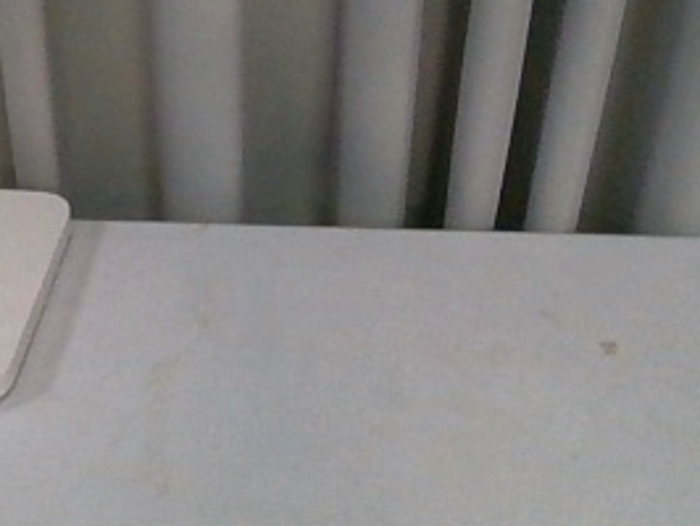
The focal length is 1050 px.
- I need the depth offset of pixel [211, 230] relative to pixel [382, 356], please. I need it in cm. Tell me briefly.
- Roughly 7.8cm.
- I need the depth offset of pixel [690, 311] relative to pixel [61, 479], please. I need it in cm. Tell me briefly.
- Roughly 12.7cm.
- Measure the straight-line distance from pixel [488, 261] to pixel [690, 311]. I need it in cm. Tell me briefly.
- About 10.2cm, straight-line.
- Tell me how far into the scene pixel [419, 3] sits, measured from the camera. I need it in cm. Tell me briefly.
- 55.2cm.
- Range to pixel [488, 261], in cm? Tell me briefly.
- It's 58.4cm away.
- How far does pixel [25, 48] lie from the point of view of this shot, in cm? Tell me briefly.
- The camera is 56.2cm from pixel [25, 48].
